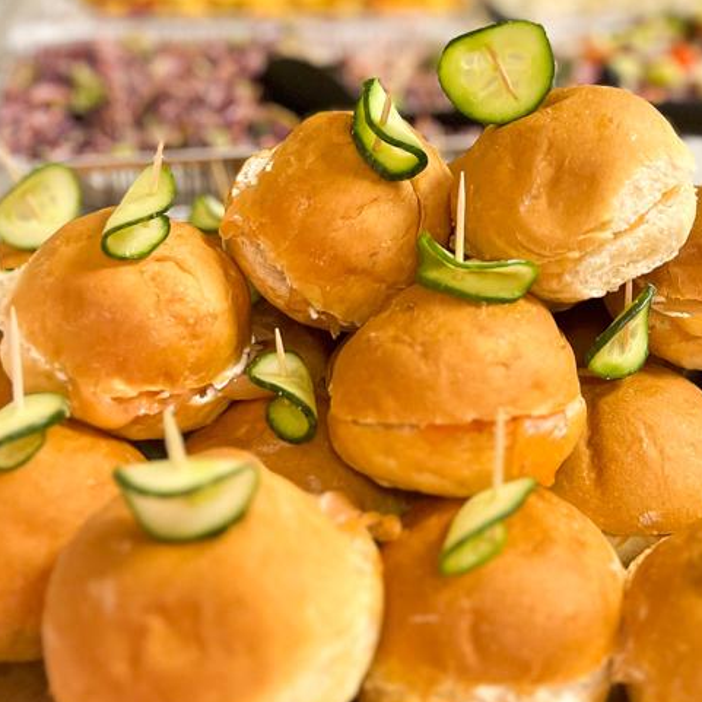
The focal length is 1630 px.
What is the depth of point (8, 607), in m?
0.399
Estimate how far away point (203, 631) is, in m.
0.366
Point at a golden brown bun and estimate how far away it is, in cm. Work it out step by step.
Pixel: (210, 637)
Opposite edges: (53, 691), (378, 581)
Size in the image = sqrt((378 - 53)^2 + (691 - 581)^2) = 343 px
Real size ≈ 7.8 cm
Distance = focal length * real size / size in the image = 1630 * 7.8 / 343 = 37.1 cm
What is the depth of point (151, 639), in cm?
36.6
